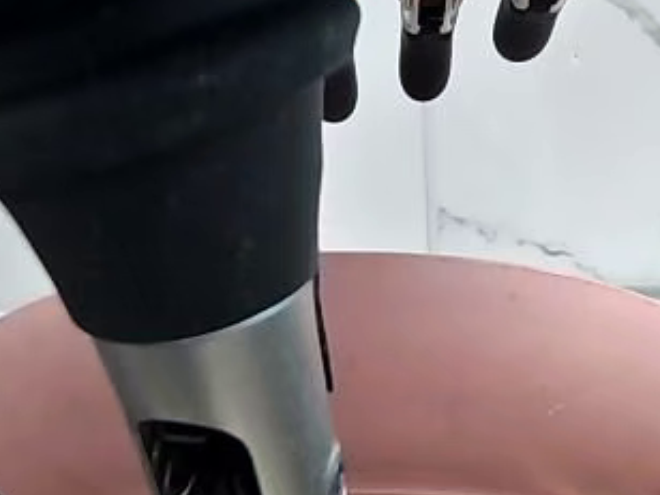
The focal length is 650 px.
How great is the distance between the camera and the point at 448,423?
104 millimetres

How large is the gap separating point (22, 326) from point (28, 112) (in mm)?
74

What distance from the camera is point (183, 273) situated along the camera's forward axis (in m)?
0.06

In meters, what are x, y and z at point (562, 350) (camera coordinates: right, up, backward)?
(0.037, -0.017, -0.104)

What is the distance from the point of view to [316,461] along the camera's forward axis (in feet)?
0.24

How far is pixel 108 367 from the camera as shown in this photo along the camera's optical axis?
0.220 feet

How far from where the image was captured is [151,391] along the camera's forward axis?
6.6 cm

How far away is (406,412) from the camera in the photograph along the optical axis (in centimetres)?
10.4

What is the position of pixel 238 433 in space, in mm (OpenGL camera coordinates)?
(-10, -20, -67)

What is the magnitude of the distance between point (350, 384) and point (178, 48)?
65 mm

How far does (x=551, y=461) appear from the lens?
105mm

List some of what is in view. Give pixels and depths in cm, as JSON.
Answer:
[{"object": "pink cup", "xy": [541, 412], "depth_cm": 10.3}]

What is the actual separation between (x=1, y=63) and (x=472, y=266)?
0.254 feet

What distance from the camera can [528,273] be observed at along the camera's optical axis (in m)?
0.11
